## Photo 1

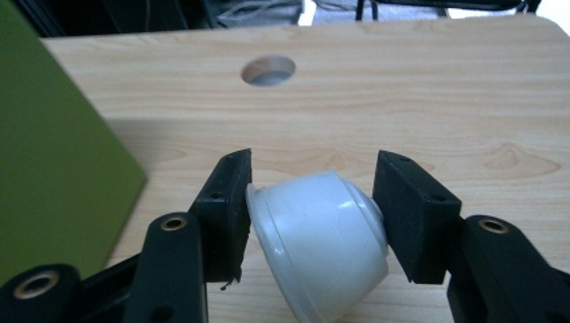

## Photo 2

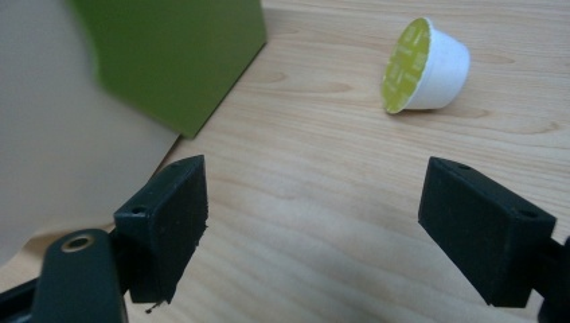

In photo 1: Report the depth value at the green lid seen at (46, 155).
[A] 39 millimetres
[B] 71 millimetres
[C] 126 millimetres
C
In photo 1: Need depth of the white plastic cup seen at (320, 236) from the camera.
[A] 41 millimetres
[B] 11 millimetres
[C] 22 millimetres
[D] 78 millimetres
D
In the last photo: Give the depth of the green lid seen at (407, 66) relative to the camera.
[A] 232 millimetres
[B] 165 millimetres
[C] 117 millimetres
B
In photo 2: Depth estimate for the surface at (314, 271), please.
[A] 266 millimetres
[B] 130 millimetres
B
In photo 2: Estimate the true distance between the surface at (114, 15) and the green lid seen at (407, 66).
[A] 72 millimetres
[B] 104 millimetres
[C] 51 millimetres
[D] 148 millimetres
D
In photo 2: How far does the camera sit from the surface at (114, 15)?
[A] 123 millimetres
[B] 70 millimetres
A
